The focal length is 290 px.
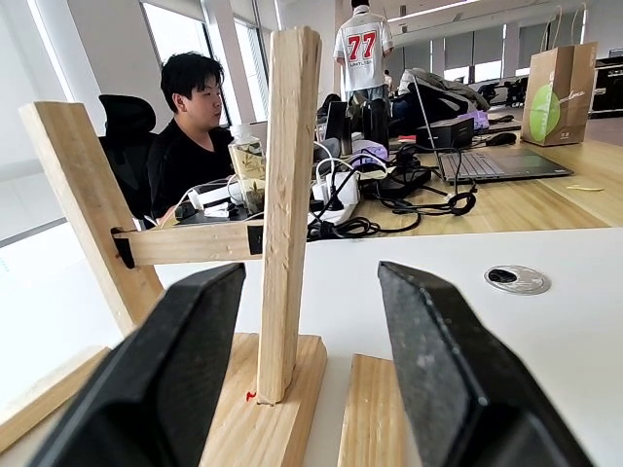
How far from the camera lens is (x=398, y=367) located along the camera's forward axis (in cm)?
8.2

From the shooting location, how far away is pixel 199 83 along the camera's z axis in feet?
3.464

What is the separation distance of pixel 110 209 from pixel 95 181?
0.021 metres

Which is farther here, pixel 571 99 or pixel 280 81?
pixel 571 99

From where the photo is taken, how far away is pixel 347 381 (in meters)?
0.235

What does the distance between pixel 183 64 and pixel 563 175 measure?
1165 millimetres

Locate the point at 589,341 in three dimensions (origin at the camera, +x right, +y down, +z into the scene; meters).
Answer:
(0.220, 0.072, 0.232)

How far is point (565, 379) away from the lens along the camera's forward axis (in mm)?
206

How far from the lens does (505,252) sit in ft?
1.216

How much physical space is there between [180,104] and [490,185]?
3.461ft

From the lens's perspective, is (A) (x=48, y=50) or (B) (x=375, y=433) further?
(A) (x=48, y=50)

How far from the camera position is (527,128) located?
100.9cm

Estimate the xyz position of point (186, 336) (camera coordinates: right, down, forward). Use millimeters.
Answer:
(-27, 18, 64)

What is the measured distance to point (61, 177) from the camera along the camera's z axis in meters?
0.197

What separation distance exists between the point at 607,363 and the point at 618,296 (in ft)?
0.321

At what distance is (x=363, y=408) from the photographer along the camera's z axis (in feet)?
0.619

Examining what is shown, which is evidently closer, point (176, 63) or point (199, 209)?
point (199, 209)

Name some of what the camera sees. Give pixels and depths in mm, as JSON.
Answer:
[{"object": "standing legs", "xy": [287, 194], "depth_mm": 159}]
